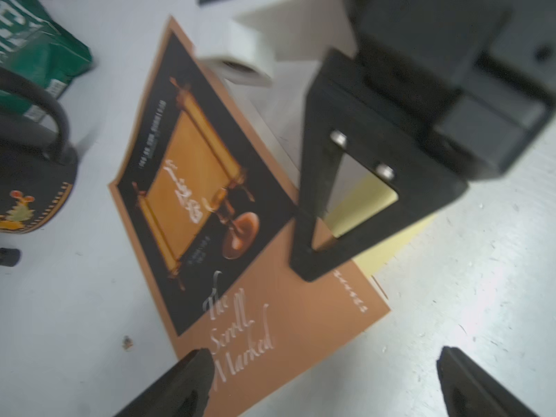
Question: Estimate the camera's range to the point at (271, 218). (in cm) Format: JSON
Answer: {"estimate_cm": 12.8}

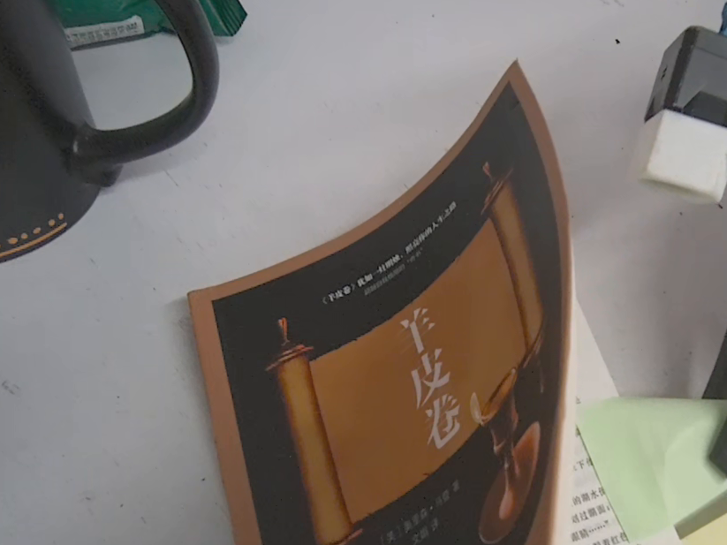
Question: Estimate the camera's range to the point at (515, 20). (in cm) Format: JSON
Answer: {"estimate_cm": 41.6}

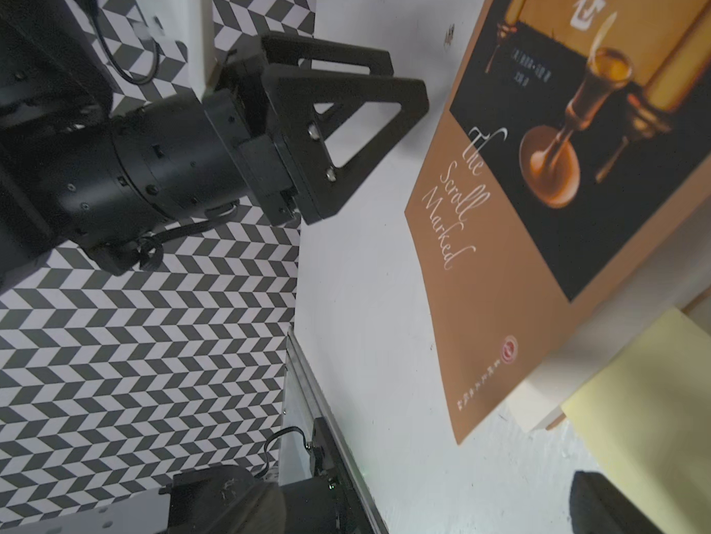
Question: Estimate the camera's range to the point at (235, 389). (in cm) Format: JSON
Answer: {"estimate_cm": 60.3}

